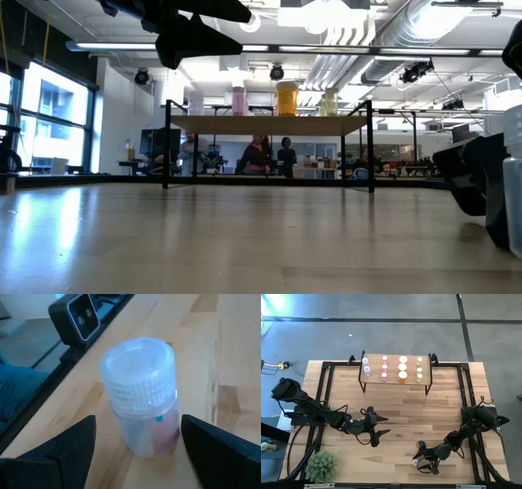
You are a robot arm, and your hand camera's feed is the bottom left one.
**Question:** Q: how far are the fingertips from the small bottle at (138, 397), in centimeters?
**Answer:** 4.4

